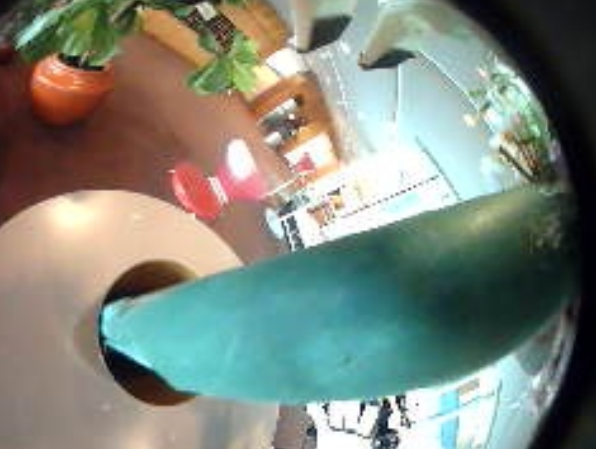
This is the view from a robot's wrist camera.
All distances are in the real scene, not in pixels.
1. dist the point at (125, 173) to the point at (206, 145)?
168 cm.
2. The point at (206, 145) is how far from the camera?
259 cm.
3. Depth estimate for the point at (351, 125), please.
602 cm.
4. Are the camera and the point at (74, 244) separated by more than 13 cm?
Yes.
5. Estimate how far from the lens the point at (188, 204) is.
101 cm.
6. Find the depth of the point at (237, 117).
495 cm.
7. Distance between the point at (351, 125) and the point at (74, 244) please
701 cm.
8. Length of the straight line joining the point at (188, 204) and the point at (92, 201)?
79 cm.
